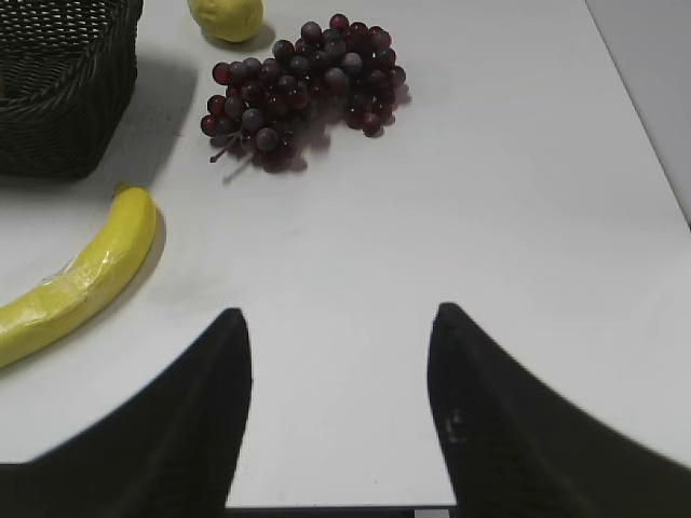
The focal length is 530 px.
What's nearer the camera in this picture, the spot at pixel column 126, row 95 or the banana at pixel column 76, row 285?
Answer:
The banana at pixel column 76, row 285.
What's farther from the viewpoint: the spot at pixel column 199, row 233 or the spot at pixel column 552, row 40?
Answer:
The spot at pixel column 552, row 40.
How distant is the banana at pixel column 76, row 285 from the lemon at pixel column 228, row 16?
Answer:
0.313 metres.
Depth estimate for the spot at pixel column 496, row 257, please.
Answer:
0.398 metres.
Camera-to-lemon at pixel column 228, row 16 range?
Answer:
0.530 metres.
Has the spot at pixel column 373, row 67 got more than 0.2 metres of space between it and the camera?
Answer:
Yes.
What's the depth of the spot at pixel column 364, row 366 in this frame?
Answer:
0.351 metres.
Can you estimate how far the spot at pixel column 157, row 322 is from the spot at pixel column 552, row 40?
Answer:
0.478 metres.
